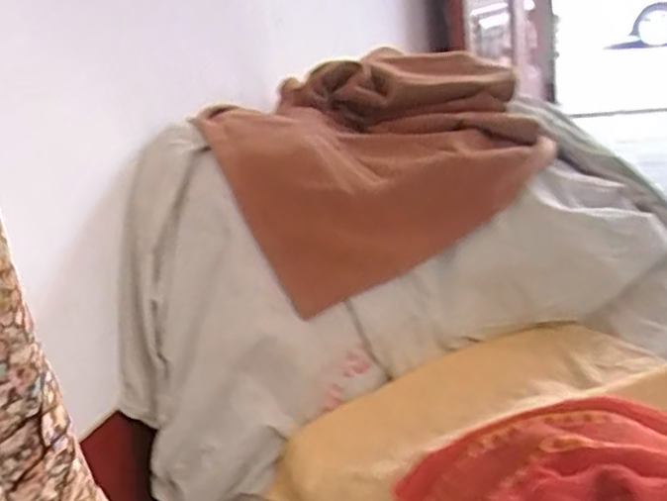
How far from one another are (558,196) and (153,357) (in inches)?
26.36

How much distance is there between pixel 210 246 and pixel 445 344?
0.355 metres

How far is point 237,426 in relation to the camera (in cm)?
86.3

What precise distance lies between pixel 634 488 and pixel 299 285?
522mm

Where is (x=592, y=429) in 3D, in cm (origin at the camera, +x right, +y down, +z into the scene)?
(23.2, 16.0, 60.1)

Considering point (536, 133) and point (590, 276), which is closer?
point (590, 276)

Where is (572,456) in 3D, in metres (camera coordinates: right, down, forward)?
(0.197, 0.170, 0.553)

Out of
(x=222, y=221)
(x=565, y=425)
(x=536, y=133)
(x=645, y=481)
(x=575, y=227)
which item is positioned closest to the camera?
(x=645, y=481)

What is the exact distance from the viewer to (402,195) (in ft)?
3.083

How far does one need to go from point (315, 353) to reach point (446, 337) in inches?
7.51

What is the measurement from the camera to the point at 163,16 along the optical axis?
1.405 m

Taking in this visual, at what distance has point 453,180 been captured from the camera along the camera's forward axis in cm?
94.7

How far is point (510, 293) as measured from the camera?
973mm

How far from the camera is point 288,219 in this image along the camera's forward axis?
3.054ft

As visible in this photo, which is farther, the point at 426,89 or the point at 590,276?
the point at 426,89

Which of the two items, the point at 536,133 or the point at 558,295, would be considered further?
the point at 536,133

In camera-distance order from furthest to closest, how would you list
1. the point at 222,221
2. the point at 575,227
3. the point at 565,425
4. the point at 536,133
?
the point at 536,133, the point at 575,227, the point at 222,221, the point at 565,425

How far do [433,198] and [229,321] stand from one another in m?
0.330

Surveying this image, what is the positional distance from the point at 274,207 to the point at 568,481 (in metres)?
0.550

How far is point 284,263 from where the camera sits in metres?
0.922

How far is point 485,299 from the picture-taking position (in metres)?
0.959

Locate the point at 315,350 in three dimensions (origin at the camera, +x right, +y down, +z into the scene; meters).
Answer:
(-0.024, 0.134, 0.893)

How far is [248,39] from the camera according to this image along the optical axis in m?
1.386
